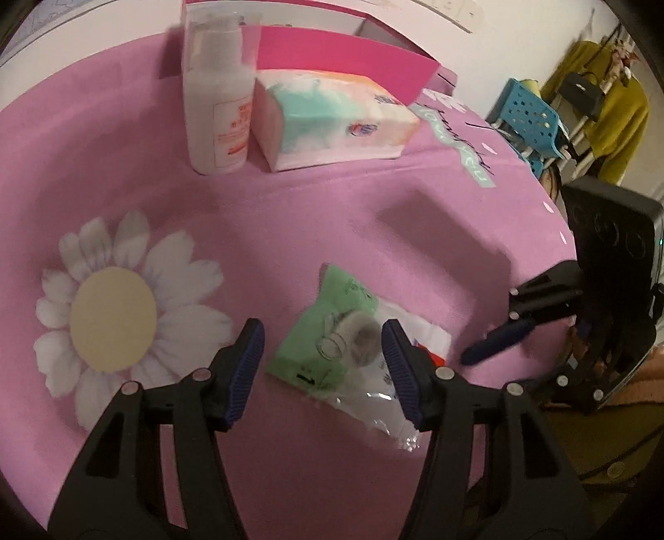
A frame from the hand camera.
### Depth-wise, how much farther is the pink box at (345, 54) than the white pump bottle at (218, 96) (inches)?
My estimate is 2.6 inches.

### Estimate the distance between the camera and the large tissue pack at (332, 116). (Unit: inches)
It's about 5.8 inches away.

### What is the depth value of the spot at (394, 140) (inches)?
Its depth is about 7.6 inches.

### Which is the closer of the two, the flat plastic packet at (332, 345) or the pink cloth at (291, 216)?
It looks like the flat plastic packet is nearer.

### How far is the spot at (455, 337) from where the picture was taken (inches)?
Depth: 6.0 inches.

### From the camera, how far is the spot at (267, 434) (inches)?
3.9 inches from the camera.

